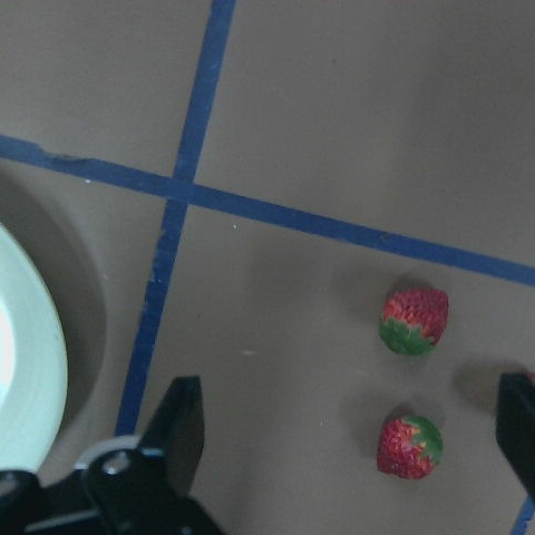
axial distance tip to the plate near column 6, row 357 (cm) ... 7
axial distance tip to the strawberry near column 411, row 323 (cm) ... 8
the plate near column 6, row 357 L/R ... left
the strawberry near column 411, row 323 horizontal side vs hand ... right
